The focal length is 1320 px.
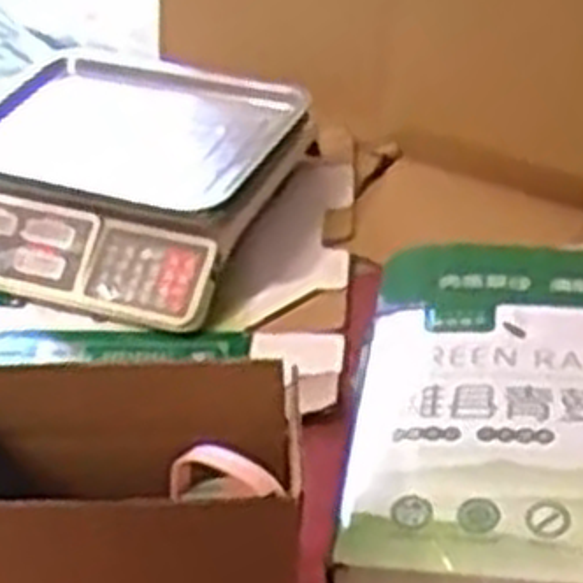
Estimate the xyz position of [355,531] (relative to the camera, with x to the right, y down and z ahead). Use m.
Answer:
(0.045, 0.168, 0.924)

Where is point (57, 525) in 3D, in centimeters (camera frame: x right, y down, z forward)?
(-14.9, 14.9, 82.4)

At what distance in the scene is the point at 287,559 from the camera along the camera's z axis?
0.858 m

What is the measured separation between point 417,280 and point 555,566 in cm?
31.5

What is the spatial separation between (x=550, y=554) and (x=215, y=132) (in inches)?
28.42

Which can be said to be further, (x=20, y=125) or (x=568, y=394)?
(x=20, y=125)

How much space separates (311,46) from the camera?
1504 mm

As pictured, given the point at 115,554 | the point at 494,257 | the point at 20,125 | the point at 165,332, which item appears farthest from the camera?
the point at 20,125

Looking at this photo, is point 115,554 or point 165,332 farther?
point 165,332

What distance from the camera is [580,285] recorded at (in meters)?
1.109

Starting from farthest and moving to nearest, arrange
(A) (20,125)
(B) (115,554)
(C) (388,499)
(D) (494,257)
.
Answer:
(A) (20,125) > (D) (494,257) > (C) (388,499) > (B) (115,554)

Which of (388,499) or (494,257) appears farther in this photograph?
(494,257)

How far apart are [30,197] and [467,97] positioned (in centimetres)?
51.3

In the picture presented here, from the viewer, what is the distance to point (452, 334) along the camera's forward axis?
1.054 meters

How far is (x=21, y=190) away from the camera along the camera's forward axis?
137.9cm

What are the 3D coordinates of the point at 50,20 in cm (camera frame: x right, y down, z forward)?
(-52.1, -58.6, 283.3)

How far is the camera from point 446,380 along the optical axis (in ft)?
3.344

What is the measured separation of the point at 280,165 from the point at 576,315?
17.92 inches

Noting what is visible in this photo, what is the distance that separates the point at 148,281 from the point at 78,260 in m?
0.083

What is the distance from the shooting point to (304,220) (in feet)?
4.670

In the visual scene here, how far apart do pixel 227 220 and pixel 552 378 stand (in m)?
0.428

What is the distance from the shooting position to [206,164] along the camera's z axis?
140.4 cm

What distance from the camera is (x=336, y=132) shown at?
1567 mm
